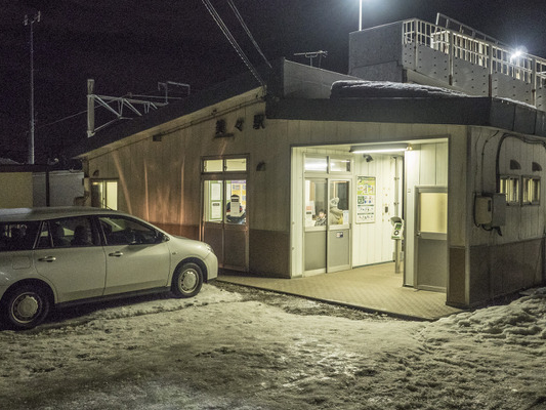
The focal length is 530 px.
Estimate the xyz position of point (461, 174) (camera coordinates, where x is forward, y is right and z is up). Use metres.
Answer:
(8.95, 3.15, 0.50)

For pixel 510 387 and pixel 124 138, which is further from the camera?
pixel 124 138

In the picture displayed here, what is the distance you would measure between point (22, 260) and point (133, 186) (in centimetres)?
869

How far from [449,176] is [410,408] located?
5342 millimetres

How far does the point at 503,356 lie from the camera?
599 cm

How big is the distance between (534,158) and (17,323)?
9882mm

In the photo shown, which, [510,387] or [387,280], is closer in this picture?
[510,387]

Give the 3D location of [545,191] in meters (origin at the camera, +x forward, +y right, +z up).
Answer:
(11.38, 5.77, 0.29)

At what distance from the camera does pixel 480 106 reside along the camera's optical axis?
8.45m

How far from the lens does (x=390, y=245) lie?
45.9ft

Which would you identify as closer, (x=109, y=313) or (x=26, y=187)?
(x=109, y=313)

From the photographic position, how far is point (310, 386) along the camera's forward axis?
507 centimetres

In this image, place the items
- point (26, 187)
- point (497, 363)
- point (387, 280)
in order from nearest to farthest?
point (497, 363) → point (387, 280) → point (26, 187)

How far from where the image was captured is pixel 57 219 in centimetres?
817

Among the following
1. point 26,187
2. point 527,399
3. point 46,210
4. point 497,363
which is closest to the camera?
point 527,399

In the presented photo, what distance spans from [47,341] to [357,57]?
1311 cm

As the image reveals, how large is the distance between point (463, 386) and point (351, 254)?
775 cm

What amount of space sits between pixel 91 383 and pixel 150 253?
401 centimetres

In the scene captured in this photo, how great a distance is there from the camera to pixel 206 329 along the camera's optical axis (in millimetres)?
7423

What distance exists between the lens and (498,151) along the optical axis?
9433mm

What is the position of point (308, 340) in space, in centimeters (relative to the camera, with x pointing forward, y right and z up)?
(673, 45, -171)

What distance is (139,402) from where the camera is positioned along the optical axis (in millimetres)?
4716

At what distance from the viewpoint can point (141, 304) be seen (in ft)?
29.8
